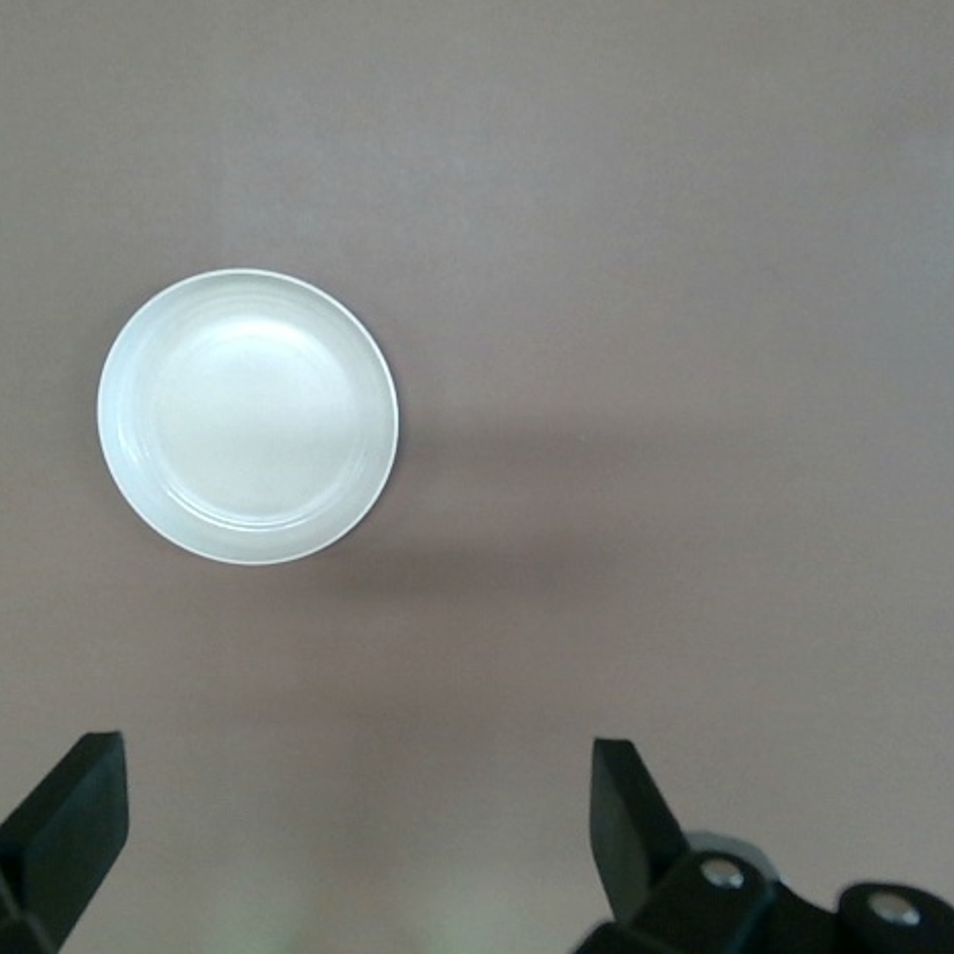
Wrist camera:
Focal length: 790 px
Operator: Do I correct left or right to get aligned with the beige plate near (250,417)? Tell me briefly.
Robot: Left!
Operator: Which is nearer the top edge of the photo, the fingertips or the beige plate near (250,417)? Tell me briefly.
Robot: The beige plate near (250,417) is nearer the top of the photo than the fingertips.
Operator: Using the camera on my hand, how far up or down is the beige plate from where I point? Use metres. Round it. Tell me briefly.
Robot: Looks like 0.05 meters up.
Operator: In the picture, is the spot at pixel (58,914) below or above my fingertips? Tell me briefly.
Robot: In the picture, the spot at pixel (58,914) is below the fingertips.
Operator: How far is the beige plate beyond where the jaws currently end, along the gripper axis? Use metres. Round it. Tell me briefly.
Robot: 0.39 meters from the fingertips.
